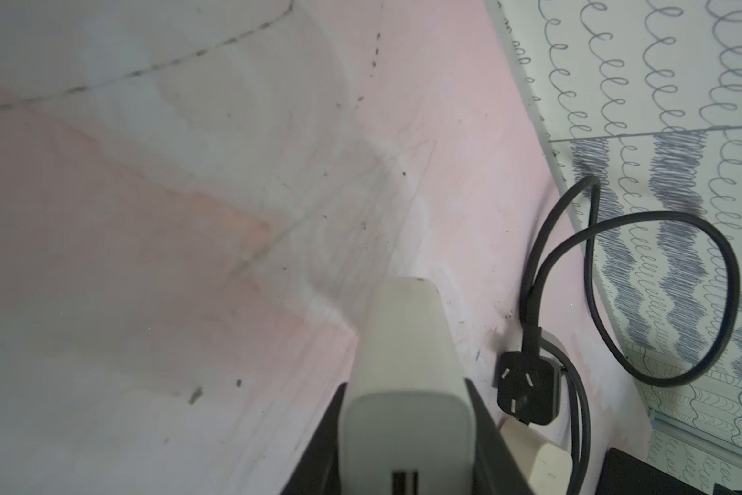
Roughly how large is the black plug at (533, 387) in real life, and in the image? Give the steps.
Actual size ≈ 3.6 cm
Opposite edges: (497, 385), (560, 390)
Size in the image = √((560 − 497)² + (390 − 385)²) = 63 px
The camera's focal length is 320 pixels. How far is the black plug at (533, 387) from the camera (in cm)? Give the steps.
Depth = focal length × actual size ÷ size in the image = 320 × 3.6 ÷ 63 = 18.3 cm
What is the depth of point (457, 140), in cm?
16.2
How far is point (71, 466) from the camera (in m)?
0.076
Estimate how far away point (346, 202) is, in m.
0.120
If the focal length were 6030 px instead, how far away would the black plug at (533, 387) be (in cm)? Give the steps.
Depth = focal length × actual size ÷ size in the image = 6030 × 3.6 ÷ 63 = 344.6 cm
